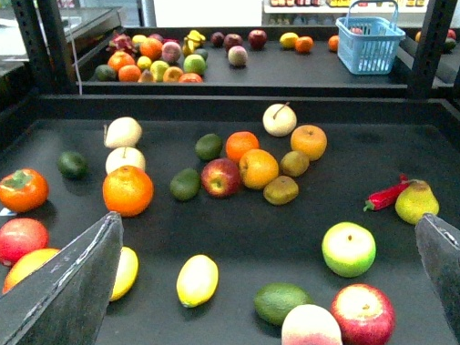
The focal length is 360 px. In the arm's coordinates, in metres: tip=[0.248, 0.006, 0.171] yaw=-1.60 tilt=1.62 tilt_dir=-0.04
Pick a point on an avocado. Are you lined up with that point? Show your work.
Avocado: pixel (281, 301)
Where the gripper would land if lowered straight down: below the picture
Gap right in the picture ~ 0.043 m
Gap up in the picture ~ 0.264 m
Picture right, in the arm's axes = (cos(yaw), sin(yaw)) = (cos(-1.60), sin(-1.60)) = (-0.029, -1.000)
Picture up, in the arm's axes = (-sin(yaw), cos(yaw)) = (1.000, -0.029)
Move = gap right * picture right + gap up * picture up = 0.043 * (-0.029, -1.000) + 0.264 * (1.000, -0.029) = (0.263, -0.051) m
Target = tip + move = (0.248, 0.006) + (0.263, -0.051) = (0.511, -0.045) m
Distance to move = sqrt(0.263**2 + (-0.051)**2) = 0.268 m
Lined up (within 0.02 m)? 0.268 >= 0.02, so no
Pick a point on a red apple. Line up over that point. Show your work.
Red apple: pixel (363, 317)
Where the gripper would land if lowered straight down: below the picture
Gap right in the picture ~ 0.142 m
Gap up in the picture ~ 0.225 m
Picture right, in the arm's axes = (cos(yaw), sin(yaw)) = (cos(-1.60), sin(-1.60)) = (-0.029, -1.000)
Picture up, in the arm's axes = (-sin(yaw), cos(yaw)) = (1.000, -0.029)
Move = gap right * picture right + gap up * picture up = 0.142 * (-0.029, -1.000) + 0.225 * (1.000, -0.029) = (0.221, -0.149) m
Target = tip + move = (0.248, 0.006) + (0.221, -0.149) = (0.469, -0.143) m
Distance to move = sqrt(0.221**2 + (-0.149)**2) = 0.267 m
Lined up before the move (within 0.02 m)? 0.267 >= 0.02, so no
